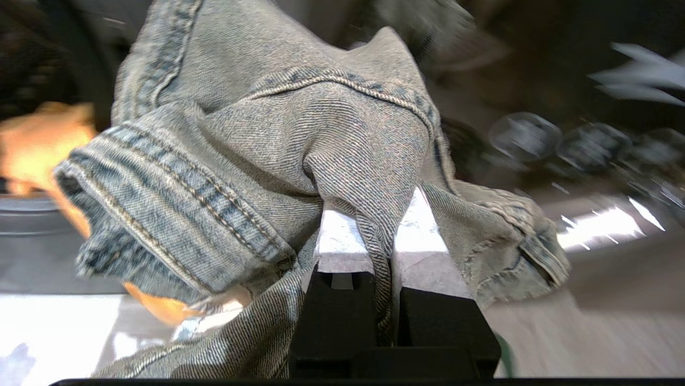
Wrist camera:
Q: If I'm looking through this camera, how far away is the spot at pixel x=648, y=348 (millimeters)? Tell me briefly.
A: From the viewpoint of this photo, the spot at pixel x=648, y=348 is 751 mm away.
Q: need distance the spot at pixel x=648, y=348 to the spot at pixel x=68, y=292
Measure in millimeters. Tell me briefly.
A: The distance from the spot at pixel x=648, y=348 to the spot at pixel x=68, y=292 is 1250 mm.
Q: From the camera, how far is the spot at pixel x=68, y=292 (millimeters)? Tell me briefly.
A: The estimated depth of the spot at pixel x=68, y=292 from the camera is 706 mm.
